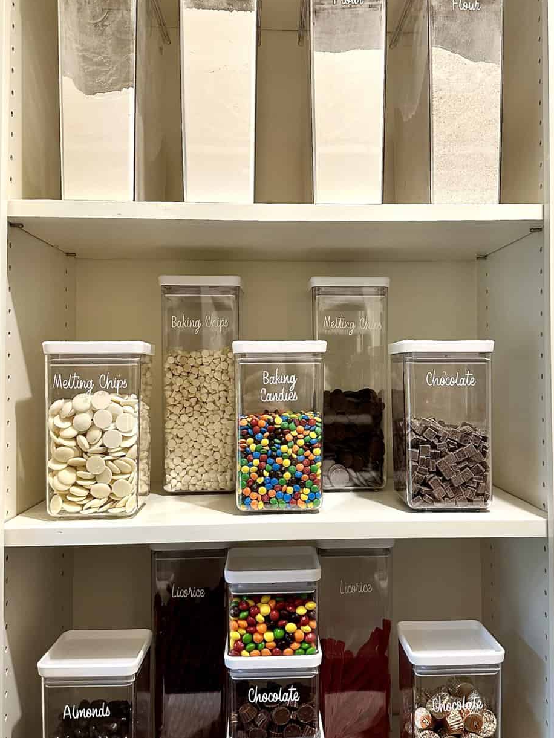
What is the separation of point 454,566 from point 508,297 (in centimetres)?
56

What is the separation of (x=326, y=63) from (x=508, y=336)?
0.55 m

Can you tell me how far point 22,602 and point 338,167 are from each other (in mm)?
836

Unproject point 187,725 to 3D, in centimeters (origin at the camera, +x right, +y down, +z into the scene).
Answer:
(-16, 62, 111)

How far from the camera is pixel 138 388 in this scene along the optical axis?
99 cm

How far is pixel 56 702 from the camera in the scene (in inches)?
37.1

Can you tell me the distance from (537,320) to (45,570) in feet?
3.04

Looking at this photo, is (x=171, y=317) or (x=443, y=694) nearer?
(x=443, y=694)

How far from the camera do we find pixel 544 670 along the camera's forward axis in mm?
959

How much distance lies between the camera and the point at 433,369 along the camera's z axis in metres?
1.01

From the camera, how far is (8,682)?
94 cm

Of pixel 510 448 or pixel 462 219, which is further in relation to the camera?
pixel 510 448

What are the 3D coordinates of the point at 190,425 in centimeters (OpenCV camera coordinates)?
(-15, 10, 111)

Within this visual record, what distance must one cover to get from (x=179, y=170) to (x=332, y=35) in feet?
1.41

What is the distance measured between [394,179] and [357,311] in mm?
263

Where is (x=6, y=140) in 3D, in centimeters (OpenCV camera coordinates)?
(-39, -33, 93)

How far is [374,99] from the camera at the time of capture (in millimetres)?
972

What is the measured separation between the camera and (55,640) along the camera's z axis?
1.17 meters

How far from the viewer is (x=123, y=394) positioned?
3.20 feet

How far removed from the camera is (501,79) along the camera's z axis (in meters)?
0.97
